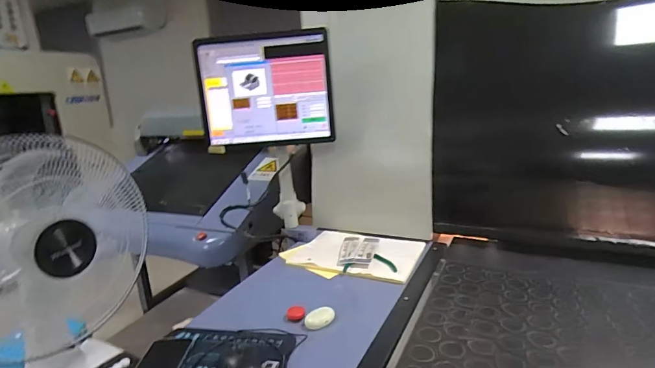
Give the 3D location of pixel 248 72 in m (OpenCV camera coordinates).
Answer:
(-0.215, -0.305, 1.066)

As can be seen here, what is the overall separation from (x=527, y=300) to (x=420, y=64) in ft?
2.12

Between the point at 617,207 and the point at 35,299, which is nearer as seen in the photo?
the point at 35,299

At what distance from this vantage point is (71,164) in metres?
0.92

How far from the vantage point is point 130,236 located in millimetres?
1055

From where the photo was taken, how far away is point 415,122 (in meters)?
1.09

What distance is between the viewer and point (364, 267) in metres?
0.94

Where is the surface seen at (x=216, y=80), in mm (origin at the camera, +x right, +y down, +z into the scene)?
(-306, -287, 1077)

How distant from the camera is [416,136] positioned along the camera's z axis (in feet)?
3.58

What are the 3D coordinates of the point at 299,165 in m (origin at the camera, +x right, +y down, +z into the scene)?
(-0.086, -0.058, 1.222)

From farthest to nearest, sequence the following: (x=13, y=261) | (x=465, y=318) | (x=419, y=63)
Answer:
(x=419, y=63), (x=13, y=261), (x=465, y=318)

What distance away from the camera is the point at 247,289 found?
899mm

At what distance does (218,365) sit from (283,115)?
0.67m

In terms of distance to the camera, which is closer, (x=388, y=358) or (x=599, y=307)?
(x=388, y=358)

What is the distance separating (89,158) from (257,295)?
529mm

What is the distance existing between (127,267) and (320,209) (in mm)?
557

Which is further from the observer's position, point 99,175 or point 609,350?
point 99,175

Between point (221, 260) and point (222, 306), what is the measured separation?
988mm

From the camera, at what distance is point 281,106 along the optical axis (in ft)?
3.58

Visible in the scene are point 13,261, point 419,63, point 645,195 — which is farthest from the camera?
point 645,195

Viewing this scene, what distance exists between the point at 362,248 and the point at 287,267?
20.3 centimetres

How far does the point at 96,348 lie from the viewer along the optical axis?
1049 millimetres

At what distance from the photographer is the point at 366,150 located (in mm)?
1150
